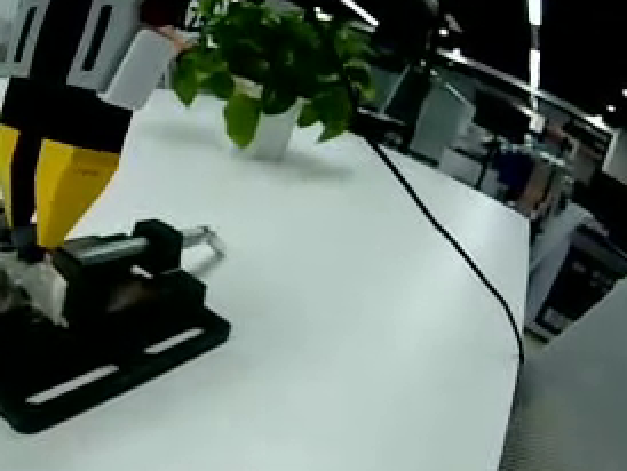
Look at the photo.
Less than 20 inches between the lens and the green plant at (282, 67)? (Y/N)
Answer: N
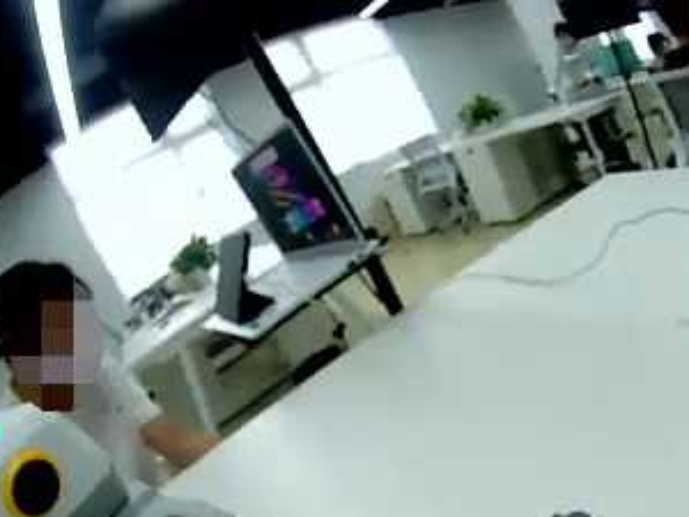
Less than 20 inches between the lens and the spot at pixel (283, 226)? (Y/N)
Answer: N
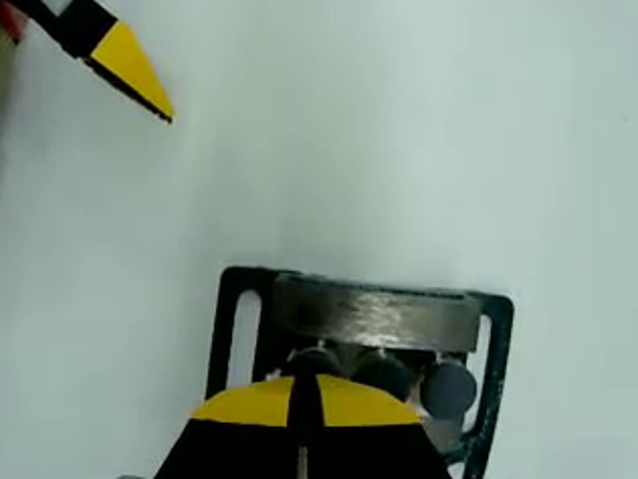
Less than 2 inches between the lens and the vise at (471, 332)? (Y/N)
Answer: N
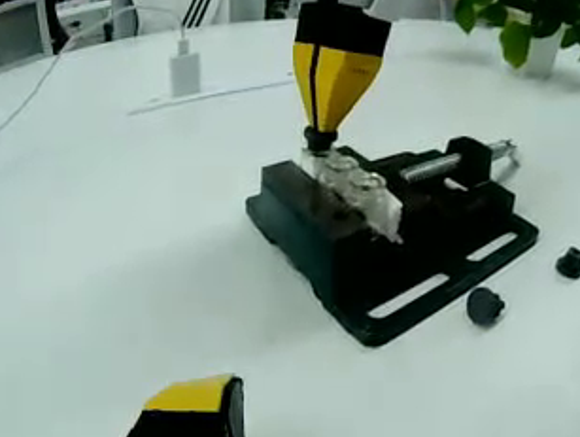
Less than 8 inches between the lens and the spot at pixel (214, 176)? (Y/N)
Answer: N
